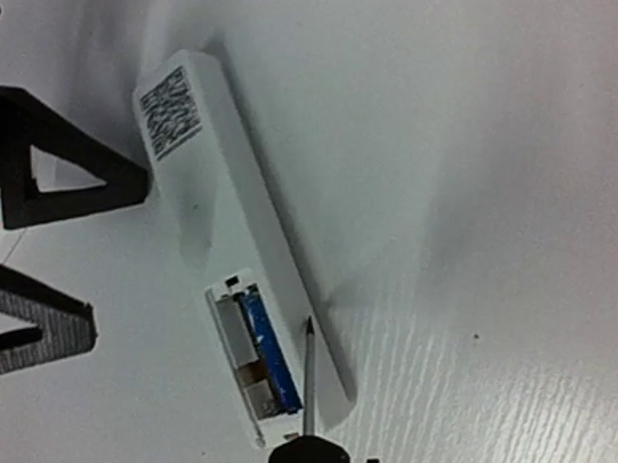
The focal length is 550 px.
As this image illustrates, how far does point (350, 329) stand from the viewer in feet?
0.622

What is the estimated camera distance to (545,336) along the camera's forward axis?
156 mm

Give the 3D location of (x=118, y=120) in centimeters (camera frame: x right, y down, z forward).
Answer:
(-9.0, -5.2, 24.5)

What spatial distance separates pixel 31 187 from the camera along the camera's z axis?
0.229 meters

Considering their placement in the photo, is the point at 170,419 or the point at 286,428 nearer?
the point at 286,428

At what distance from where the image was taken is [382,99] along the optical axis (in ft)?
0.586

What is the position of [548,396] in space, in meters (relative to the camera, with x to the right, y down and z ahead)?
(0.075, 0.052, 0.155)

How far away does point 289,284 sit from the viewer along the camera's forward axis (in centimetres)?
18.7

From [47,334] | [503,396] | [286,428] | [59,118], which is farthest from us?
[59,118]

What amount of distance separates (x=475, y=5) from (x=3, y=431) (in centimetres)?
38.6

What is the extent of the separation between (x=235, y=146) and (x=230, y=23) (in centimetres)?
5.4

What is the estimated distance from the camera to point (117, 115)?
0.804 ft

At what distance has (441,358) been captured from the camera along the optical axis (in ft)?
0.568

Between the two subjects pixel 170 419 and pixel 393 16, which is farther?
pixel 170 419

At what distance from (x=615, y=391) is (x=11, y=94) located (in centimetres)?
25.4

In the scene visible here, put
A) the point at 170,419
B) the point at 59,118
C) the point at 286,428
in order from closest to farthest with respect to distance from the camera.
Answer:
the point at 286,428 < the point at 59,118 < the point at 170,419

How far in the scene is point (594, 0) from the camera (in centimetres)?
14.0

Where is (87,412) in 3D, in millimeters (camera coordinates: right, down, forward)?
(-121, 100, 274)

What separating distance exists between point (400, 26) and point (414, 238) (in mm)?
71

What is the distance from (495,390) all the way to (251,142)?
12.5cm

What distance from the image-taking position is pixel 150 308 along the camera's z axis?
0.240 meters

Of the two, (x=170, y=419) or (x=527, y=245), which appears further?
(x=170, y=419)

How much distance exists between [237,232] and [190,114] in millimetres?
48
